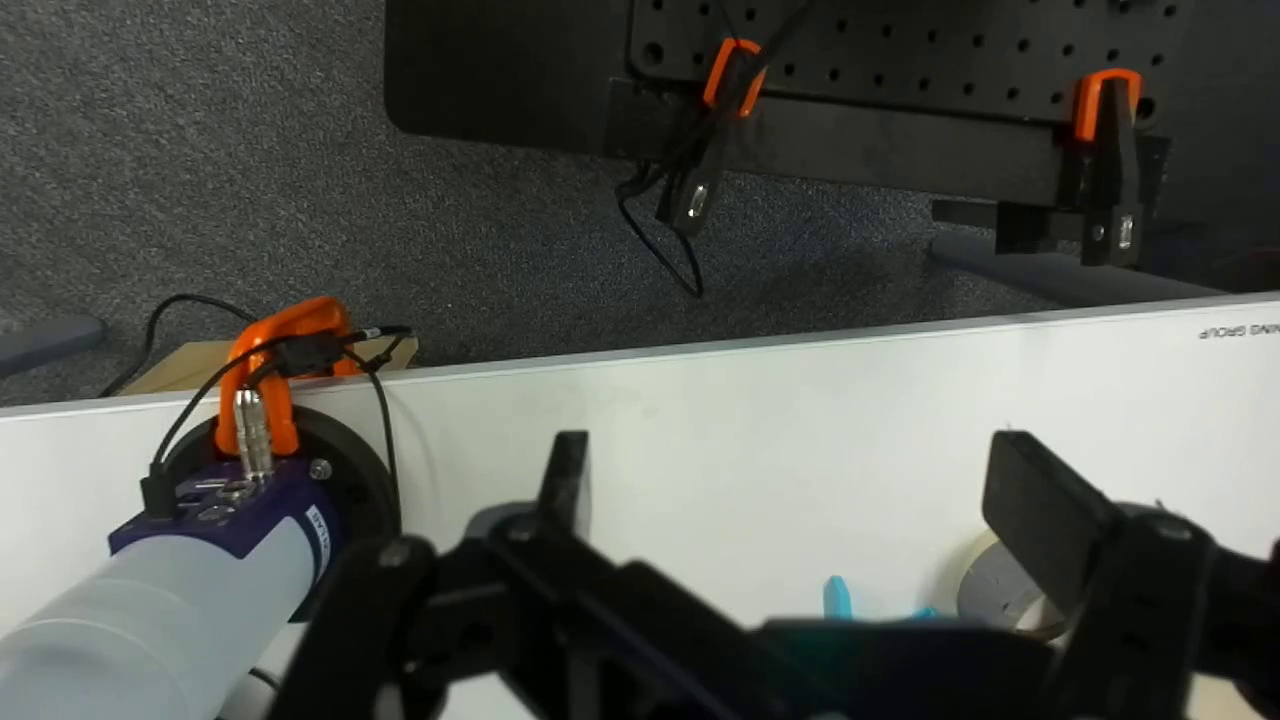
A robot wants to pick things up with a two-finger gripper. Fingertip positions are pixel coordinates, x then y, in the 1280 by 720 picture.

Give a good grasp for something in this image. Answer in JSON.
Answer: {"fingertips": [[1055, 172], [1149, 170]]}

